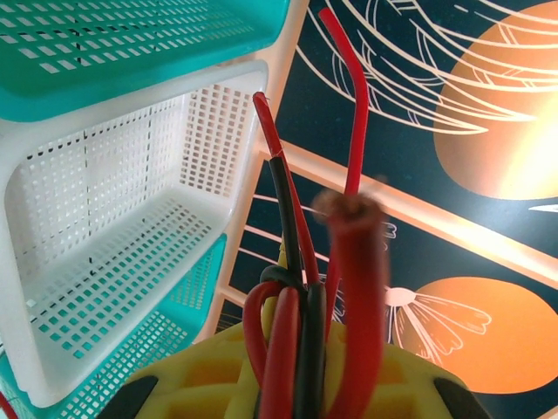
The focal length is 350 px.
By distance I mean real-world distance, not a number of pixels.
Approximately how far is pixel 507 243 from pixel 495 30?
27.8cm

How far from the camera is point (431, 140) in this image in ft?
1.49

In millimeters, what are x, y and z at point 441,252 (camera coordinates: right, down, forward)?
(250, 63, 522)

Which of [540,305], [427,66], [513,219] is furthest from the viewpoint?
[540,305]

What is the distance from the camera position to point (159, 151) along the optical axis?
1.527ft

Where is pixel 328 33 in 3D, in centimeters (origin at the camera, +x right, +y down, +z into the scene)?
(6.5, -22.7, 43.8)

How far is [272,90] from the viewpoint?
1.634ft

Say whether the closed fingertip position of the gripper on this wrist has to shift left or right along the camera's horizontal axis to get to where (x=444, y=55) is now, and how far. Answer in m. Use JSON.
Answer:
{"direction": "right", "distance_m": 0.196}

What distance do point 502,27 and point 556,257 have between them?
1.017ft

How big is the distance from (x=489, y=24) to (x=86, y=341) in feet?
1.77

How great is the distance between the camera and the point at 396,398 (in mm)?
58

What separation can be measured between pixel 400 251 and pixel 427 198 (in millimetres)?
101

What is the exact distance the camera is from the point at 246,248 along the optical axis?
66.2cm

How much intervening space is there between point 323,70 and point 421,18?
12.8cm

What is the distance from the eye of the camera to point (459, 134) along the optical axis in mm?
438

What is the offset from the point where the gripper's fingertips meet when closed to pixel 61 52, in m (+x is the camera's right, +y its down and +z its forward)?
(-0.123, -0.123, 0.098)

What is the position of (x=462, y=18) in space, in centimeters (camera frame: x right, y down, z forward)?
(20.7, -21.6, 38.2)

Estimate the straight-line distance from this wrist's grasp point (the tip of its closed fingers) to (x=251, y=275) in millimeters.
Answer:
608

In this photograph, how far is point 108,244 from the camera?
421mm

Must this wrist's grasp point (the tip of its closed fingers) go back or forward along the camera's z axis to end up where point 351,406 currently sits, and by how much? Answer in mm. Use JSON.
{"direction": "back", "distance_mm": 38}

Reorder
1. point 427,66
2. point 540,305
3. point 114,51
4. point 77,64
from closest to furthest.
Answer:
point 77,64 < point 114,51 < point 427,66 < point 540,305

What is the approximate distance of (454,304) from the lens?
55.6 centimetres

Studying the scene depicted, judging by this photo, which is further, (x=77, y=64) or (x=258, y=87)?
(x=258, y=87)

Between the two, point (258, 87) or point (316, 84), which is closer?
point (258, 87)

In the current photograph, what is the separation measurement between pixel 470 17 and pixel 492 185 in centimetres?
20.8

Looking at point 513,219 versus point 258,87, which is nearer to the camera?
point 258,87

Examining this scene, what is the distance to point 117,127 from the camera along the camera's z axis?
1.202 ft
